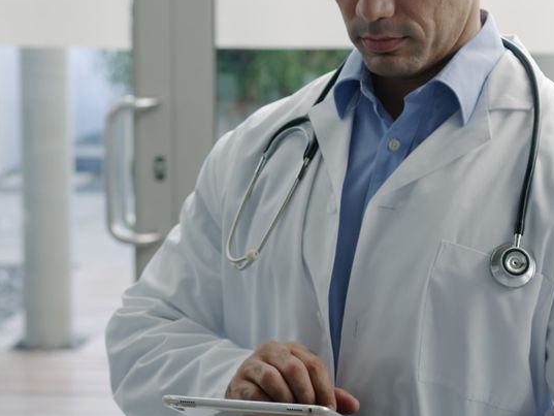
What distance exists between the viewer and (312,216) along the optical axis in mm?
1327

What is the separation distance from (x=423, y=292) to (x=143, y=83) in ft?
4.06

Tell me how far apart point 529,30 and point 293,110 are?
2.91ft

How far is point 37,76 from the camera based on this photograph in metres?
2.42

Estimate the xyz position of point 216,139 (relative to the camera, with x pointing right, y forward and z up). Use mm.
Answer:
(-121, 2327, 136)

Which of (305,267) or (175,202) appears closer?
(305,267)

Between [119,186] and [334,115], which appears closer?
[334,115]

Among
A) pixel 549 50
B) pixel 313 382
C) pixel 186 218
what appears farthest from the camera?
pixel 549 50

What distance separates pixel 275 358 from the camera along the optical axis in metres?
1.18

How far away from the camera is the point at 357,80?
1.35m

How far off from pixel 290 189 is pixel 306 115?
0.11m

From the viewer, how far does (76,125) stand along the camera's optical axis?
2.43 m

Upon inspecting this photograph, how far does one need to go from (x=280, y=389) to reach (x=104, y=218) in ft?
4.34

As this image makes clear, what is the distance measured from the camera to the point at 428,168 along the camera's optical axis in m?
1.24

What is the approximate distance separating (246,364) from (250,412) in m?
0.09

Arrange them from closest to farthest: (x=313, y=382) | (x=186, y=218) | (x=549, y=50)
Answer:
1. (x=313, y=382)
2. (x=186, y=218)
3. (x=549, y=50)

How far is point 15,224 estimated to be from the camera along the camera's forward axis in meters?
2.51

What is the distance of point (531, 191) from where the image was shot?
3.95 feet

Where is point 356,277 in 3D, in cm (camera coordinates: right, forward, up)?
(9, 125, -8)

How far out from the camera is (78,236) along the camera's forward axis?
246cm

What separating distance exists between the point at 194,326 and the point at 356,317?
0.78 ft

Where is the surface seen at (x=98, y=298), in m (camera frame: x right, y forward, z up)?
(-0.37, 2.46, -0.19)

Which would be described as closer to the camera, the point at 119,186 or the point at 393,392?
the point at 393,392
